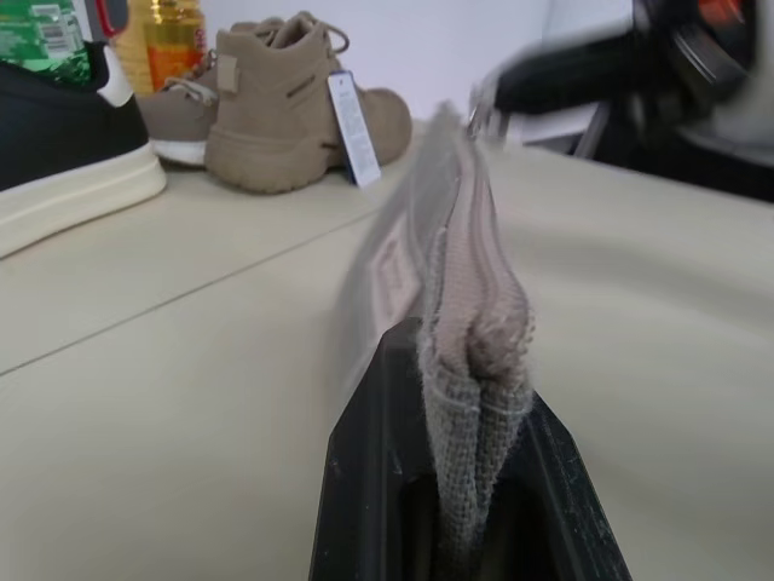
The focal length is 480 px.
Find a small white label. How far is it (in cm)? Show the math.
Pixel: (360, 156)
Endpoints: (336, 73), (369, 183)
Size in the image = sqrt((369 - 336)^2 + (183 - 73)^2) = 115 px
Real size ≈ 10.0 cm
Distance = focal length * real size / size in the image = 480 * 10.0 / 115 = 41.7 cm
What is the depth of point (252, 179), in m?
0.389
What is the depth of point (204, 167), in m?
0.436
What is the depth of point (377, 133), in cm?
47.2
